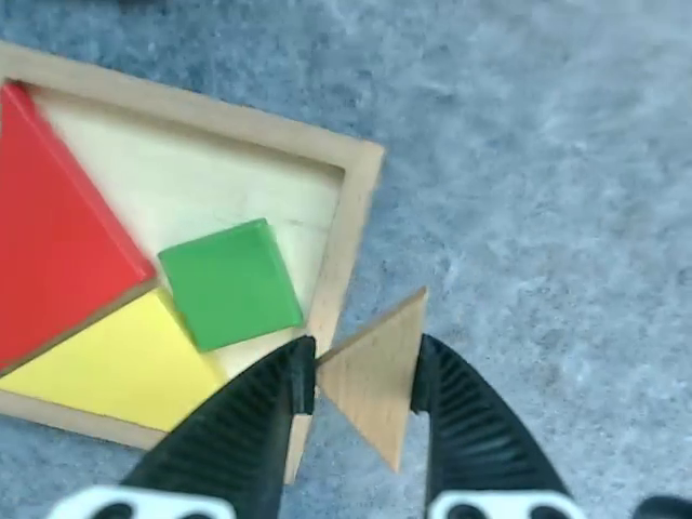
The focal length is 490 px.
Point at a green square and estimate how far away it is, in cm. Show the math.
Pixel: (234, 296)
Opposite edges: (177, 306), (285, 269)
Size in the image = √((285 − 177)² + (306 − 269)²) = 114 px
True size ≈ 3.6 cm
Distance from the camera = focal length × true size ÷ size in the image = 490 × 3.6 ÷ 114 = 15.5 cm
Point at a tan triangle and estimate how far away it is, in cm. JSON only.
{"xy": [366, 373], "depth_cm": 11.4}
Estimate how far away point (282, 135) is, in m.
0.142
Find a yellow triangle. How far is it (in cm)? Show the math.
Pixel: (133, 368)
Opposite edges: (81, 332), (135, 423)
Size in the image = √((135 − 81)² + (423 − 332)²) = 106 px
True size ≈ 3.6 cm
Distance from the camera = focal length × true size ÷ size in the image = 490 × 3.6 ÷ 106 = 16.6 cm
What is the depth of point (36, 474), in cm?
18.2
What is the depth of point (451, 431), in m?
0.092
